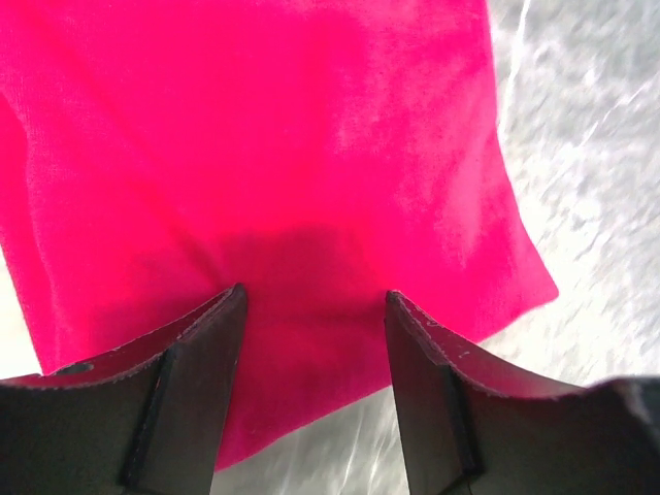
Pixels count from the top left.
Given the gripper's current pointing direction, how far ahead of the fingertips is the red cloth near (299,150), in inches? Leave out the unit.
2.0

